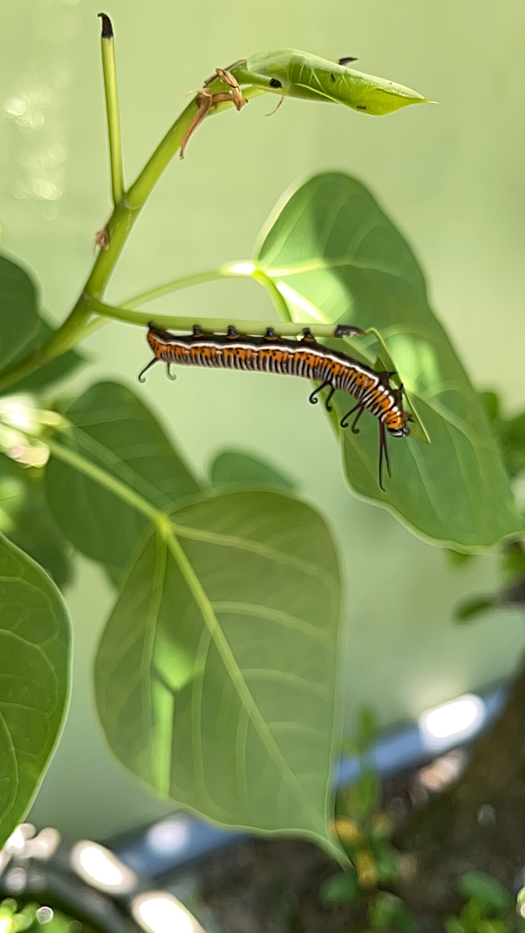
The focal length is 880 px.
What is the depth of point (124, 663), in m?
0.171
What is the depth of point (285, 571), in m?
0.173
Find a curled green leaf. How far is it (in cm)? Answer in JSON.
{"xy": [323, 82], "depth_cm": 11.5}
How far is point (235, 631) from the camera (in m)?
0.175
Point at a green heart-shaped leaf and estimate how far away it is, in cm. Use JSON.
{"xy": [393, 299], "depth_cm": 16.9}
